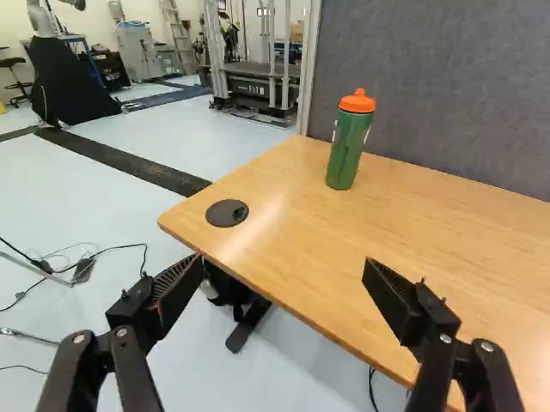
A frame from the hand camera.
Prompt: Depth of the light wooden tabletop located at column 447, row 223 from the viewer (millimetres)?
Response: approx. 441 millimetres

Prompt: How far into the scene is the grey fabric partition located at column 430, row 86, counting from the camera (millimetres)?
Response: approx. 551 millimetres

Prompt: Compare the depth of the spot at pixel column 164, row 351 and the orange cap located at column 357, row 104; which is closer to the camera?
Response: the orange cap located at column 357, row 104

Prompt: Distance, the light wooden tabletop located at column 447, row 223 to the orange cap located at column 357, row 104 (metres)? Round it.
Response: approx. 0.32 metres

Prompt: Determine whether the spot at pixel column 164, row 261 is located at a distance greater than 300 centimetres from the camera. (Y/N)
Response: N

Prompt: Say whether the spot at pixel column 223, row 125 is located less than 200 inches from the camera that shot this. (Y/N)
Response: Y

